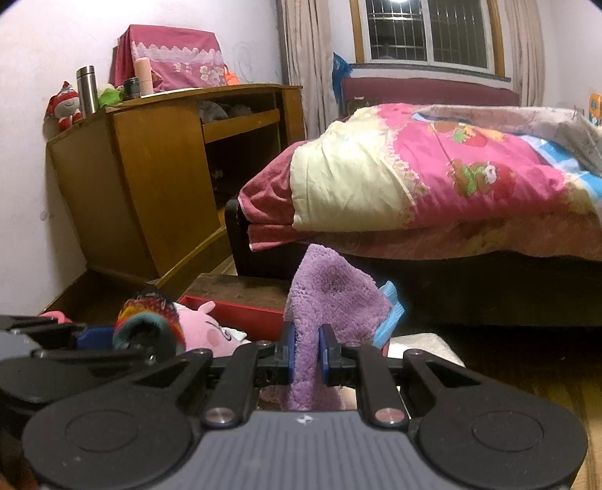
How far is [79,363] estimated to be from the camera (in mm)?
88

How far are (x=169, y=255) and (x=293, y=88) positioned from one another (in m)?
1.175

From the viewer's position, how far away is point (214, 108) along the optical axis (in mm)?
960

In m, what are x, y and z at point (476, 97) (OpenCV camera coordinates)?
(1.565, -1.361, 2.010)

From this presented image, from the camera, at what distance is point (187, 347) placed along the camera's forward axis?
8.83 inches

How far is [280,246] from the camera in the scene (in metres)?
0.489

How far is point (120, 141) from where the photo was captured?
58.4 centimetres

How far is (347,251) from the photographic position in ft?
1.486

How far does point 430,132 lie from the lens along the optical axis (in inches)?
16.97

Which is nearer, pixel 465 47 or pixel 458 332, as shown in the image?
pixel 458 332

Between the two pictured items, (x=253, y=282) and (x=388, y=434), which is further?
(x=253, y=282)

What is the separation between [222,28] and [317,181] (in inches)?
74.86

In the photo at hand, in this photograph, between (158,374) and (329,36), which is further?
(329,36)

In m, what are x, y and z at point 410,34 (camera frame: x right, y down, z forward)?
(1.106, -2.180, 2.224)

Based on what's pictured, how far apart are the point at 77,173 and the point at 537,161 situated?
3.748ft

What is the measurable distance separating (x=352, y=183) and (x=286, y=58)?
8.823ft

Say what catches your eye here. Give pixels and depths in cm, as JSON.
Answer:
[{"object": "pink plush toy", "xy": [208, 326], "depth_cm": 25.2}, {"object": "fluffy purple cloth", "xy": [333, 295], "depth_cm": 15.4}]

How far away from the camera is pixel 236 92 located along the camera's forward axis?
1.001m
